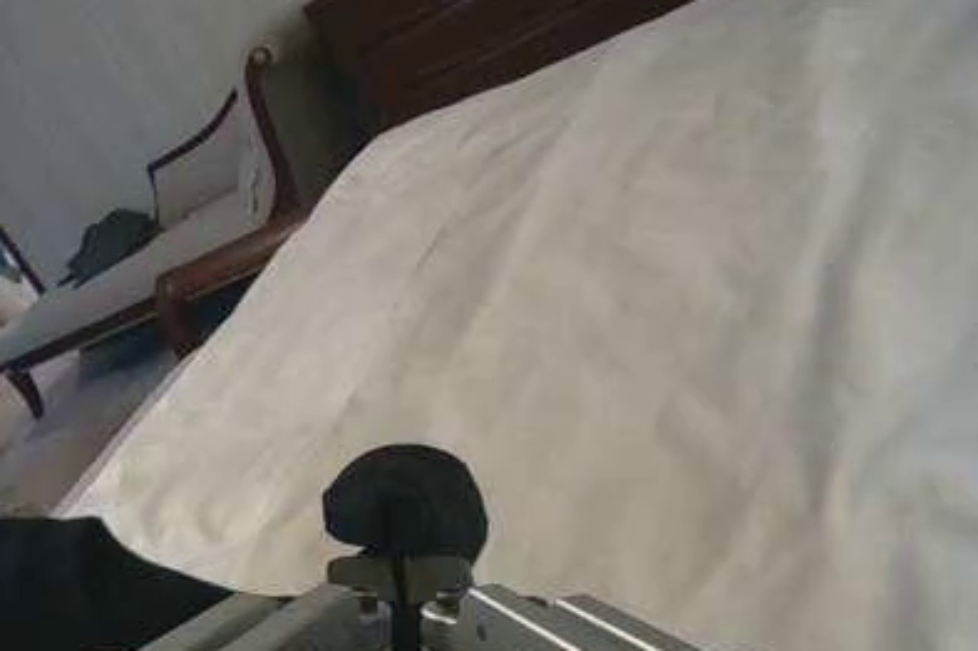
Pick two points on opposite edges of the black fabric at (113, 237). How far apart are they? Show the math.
Real size: about 44.2 cm
Opposite edges: (67, 266), (150, 216)
Size in the image = sqrt((150 - 67)^2 + (266 - 216)^2) = 97 px
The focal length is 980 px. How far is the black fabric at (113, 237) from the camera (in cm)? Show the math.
Distance = focal length * real size / size in the image = 980 * 44.2 / 97 = 446.6 cm
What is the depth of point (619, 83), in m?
1.187
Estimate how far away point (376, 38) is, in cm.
307.6
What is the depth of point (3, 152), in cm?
436.4
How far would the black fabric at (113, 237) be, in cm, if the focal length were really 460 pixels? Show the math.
Distance = focal length * real size / size in the image = 460 * 44.2 / 97 = 209.6 cm
